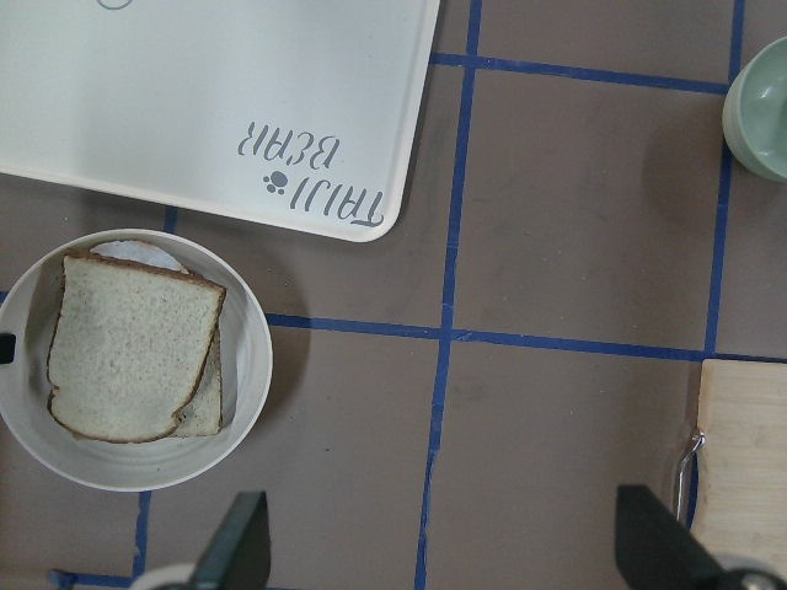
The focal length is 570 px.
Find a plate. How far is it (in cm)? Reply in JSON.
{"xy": [167, 461], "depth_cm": 47.6}
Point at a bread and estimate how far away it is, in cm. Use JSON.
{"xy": [135, 328], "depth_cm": 44.3}
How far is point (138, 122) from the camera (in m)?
0.48
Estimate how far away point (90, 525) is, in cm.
49.1
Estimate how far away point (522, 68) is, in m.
0.50
